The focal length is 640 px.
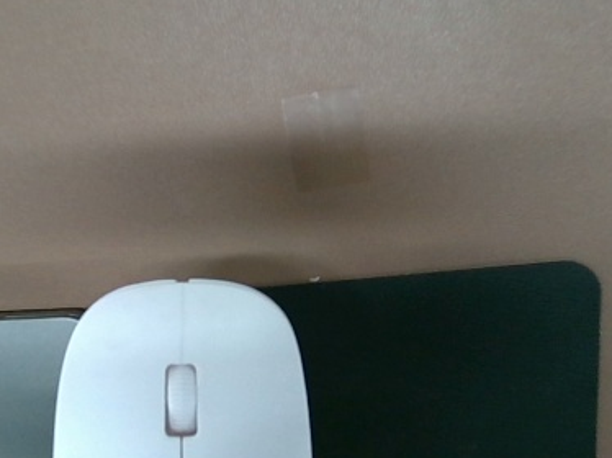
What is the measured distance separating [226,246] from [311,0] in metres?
0.08

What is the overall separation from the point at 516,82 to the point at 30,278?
6.91 inches

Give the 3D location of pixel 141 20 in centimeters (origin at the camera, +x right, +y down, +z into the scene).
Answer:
(-5.3, -6.6, 20.2)

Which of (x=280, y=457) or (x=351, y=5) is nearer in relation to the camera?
(x=280, y=457)

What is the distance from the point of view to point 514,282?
0.708 feet

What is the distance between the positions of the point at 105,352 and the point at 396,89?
12.2 cm

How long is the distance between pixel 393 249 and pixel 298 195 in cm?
3.6

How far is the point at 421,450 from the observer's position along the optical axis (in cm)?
22.8

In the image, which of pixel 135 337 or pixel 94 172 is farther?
pixel 94 172

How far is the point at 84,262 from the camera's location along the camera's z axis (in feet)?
0.72

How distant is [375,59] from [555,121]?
5.8 centimetres

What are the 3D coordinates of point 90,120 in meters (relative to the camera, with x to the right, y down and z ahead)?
(-0.072, -0.037, 0.209)

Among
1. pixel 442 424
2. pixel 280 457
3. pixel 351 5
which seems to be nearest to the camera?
pixel 280 457

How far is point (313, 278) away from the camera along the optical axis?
0.22 metres

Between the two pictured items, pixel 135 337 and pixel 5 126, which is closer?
pixel 135 337

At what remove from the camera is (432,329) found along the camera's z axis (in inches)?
8.64

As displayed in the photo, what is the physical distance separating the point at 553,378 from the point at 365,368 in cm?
6.3

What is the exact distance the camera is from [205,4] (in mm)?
201

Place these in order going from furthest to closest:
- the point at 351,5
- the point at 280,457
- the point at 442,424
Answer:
1. the point at 442,424
2. the point at 351,5
3. the point at 280,457

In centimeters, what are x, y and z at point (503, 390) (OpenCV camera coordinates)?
(6.7, 5.6, 22.3)

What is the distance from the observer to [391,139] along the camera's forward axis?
20.9 cm

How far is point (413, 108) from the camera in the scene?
8.15 inches

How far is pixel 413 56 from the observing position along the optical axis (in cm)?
20.4
